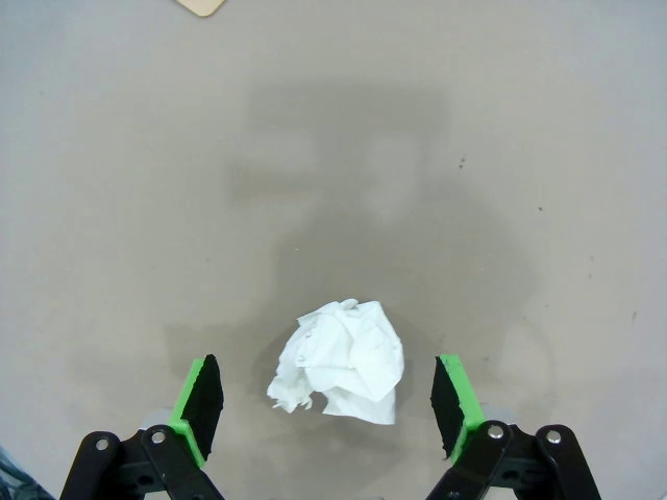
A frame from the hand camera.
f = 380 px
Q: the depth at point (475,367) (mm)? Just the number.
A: 159
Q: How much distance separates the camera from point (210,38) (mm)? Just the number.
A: 134
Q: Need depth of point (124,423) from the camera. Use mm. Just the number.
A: 177
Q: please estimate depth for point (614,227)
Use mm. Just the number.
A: 143
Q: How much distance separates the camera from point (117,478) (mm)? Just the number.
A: 77
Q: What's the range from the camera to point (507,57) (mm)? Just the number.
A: 130
